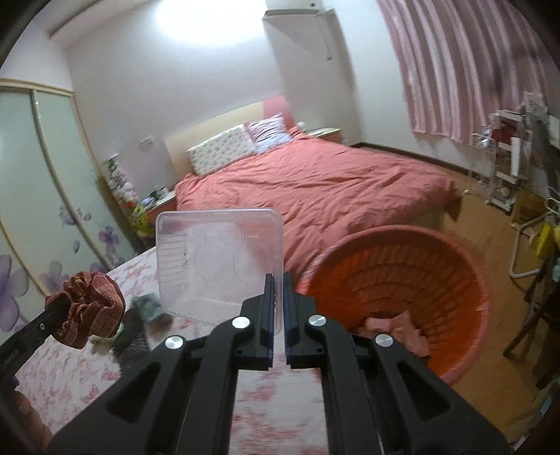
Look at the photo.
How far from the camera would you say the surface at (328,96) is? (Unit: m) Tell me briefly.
Roughly 2.48 m from the viewpoint.
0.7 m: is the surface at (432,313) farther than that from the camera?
No.
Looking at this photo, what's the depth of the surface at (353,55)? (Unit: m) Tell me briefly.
Estimated at 2.10 m.
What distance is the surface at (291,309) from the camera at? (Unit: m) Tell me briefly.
Maybe 0.09 m.
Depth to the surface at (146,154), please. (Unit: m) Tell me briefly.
The depth is 1.98 m.
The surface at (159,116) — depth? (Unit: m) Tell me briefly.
Close to 1.87 m.
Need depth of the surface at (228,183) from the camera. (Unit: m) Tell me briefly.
Estimated at 1.66 m.
